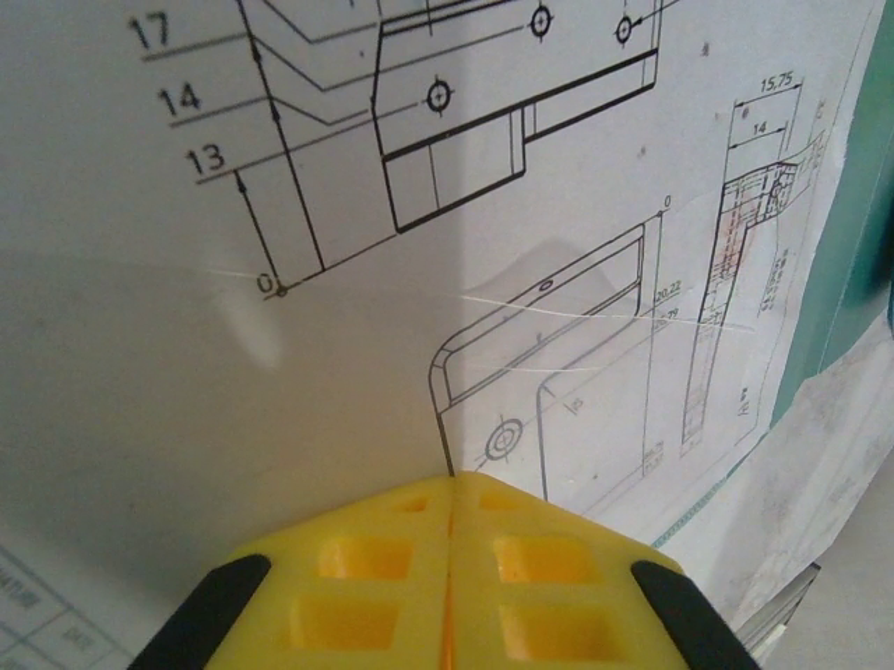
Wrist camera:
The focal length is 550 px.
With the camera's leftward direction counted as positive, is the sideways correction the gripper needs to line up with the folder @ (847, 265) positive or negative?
Negative
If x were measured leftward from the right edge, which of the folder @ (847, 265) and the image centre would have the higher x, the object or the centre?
The centre
